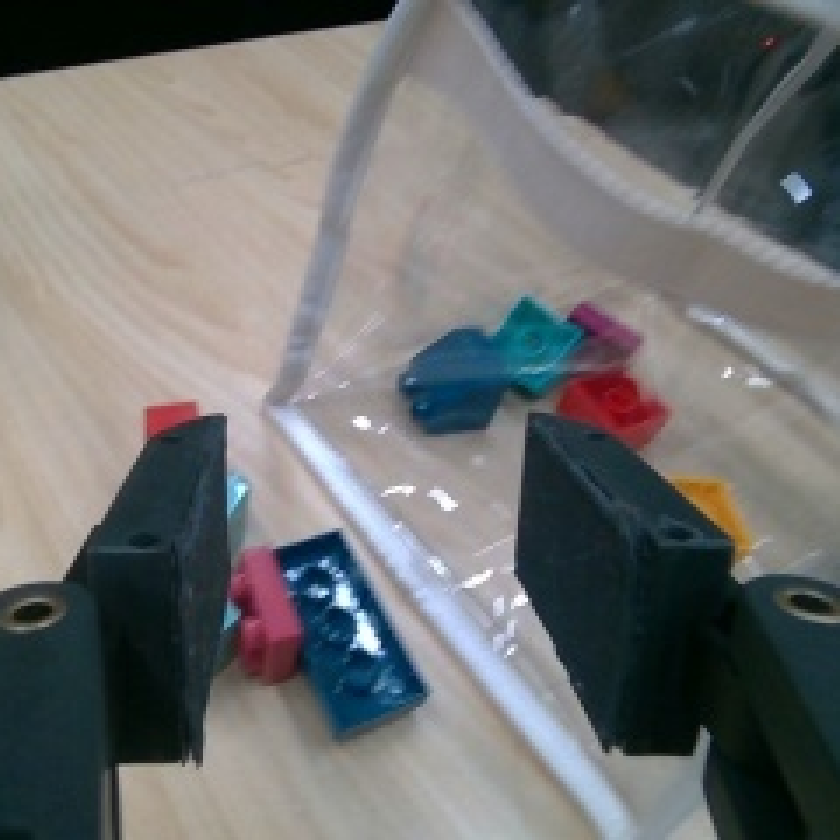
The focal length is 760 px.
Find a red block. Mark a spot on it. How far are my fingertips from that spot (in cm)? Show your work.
Where the fingertips would meet: pixel (373, 465), depth ≈ 11.2 cm
Red block: pixel (271, 631), depth ≈ 22.4 cm
Forward = object depth - fingertip depth = 22.4 - 11.2 = 11.2 cm
Right of the fingertips ≈ -2.1 cm
Down from the fingertips ≈ 5.6 cm
Straight-line distance = sqrt(forward^2 + right^2 + down^2) = sqrt(11.2^2 + (-2.1)^2 + 5.6^2) = 12.7 cm
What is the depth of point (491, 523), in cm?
29.3
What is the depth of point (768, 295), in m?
0.164
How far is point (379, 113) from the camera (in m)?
0.212
